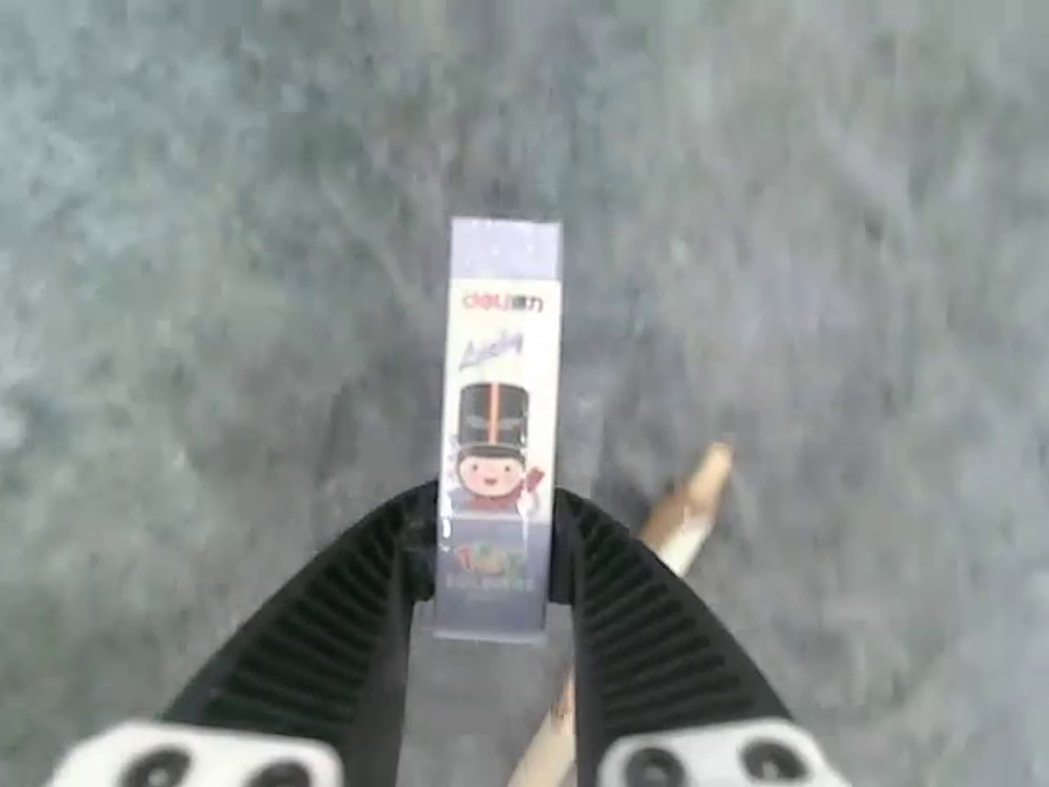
the slim white rectangular eraser located at column 505, row 345 measured length: 6.8 cm
measured distance the light wooden stick located at column 690, row 491 to the slim white rectangular eraser located at column 505, row 345: 6.8 cm
width (the slim white rectangular eraser located at column 505, row 345): 1.9 cm
